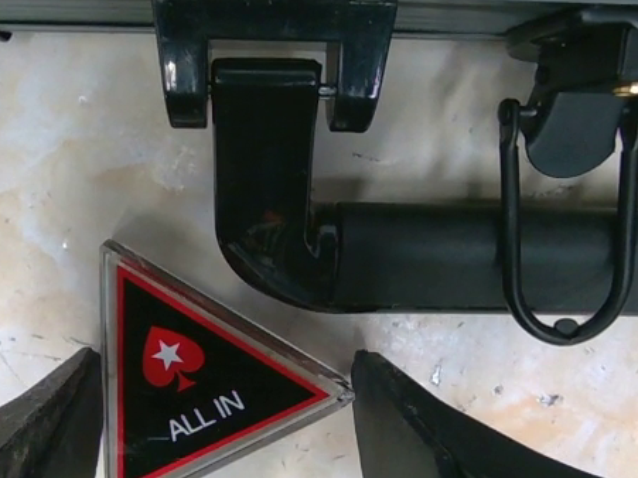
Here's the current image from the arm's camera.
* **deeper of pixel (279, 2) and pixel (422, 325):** pixel (422, 325)
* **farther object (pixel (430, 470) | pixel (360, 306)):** pixel (360, 306)
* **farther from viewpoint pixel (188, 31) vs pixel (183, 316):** pixel (183, 316)
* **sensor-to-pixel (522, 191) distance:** 5.9 inches
